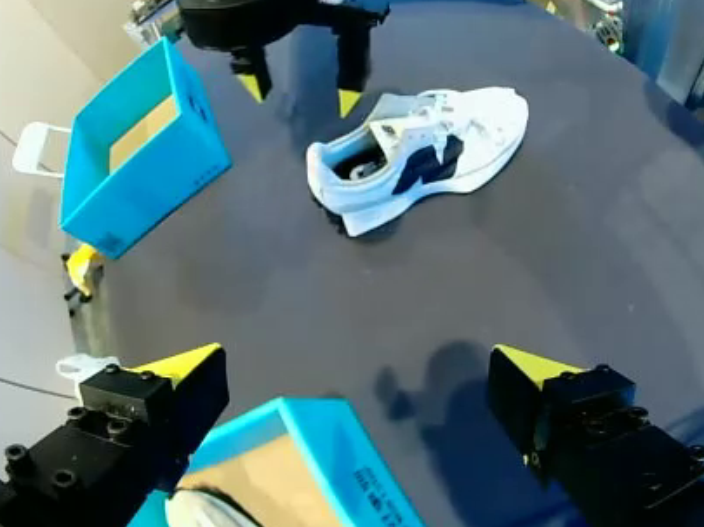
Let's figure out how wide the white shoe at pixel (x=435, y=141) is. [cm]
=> 12.2 cm
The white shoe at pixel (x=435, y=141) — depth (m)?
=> 0.392 m
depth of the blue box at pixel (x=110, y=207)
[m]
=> 0.502 m
